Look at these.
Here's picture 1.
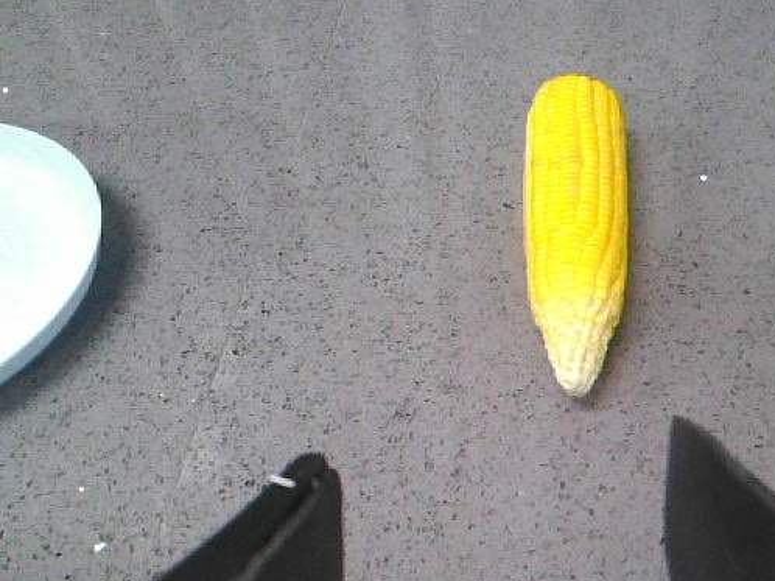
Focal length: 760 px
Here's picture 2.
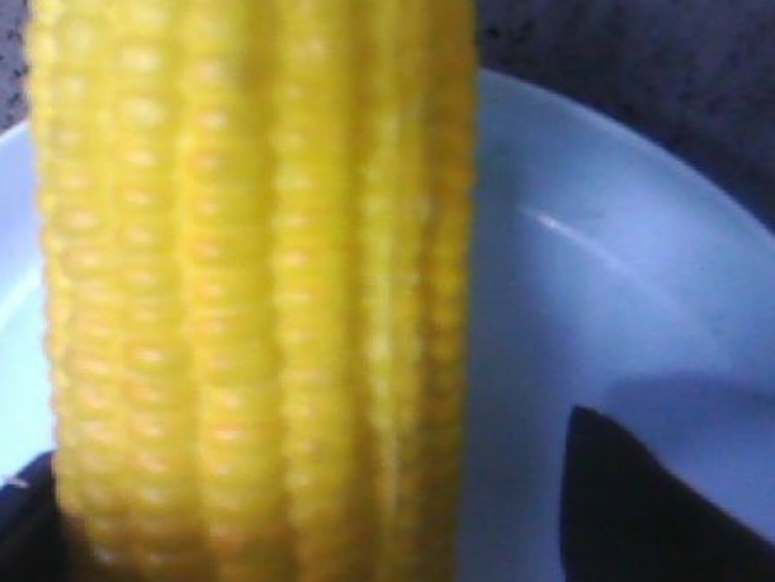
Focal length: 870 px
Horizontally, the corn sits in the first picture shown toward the right.
